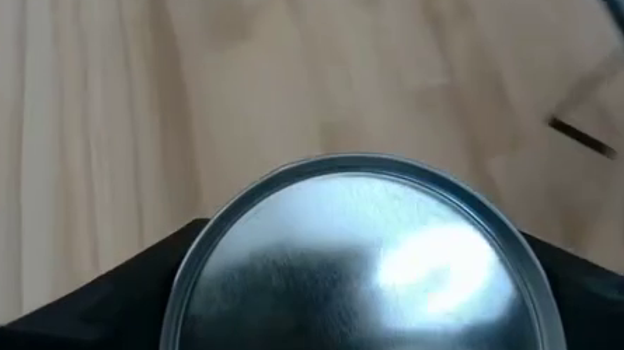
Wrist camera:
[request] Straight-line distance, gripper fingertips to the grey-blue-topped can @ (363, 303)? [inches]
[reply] 0.9 inches.
